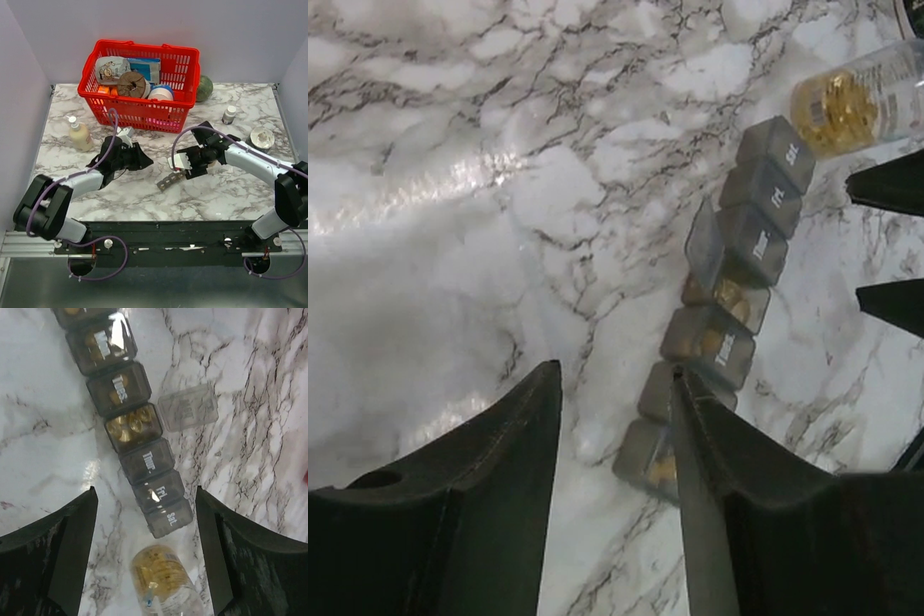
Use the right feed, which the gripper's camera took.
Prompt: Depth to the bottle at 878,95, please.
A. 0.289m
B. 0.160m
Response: A

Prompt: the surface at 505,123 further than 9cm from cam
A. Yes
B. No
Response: A

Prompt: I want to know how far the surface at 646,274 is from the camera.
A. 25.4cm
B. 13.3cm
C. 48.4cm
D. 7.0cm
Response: A

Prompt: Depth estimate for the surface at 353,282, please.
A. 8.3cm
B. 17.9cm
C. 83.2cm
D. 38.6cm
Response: B

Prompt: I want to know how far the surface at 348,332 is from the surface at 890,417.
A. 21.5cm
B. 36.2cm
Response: B

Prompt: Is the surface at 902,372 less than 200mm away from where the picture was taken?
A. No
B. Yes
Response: A

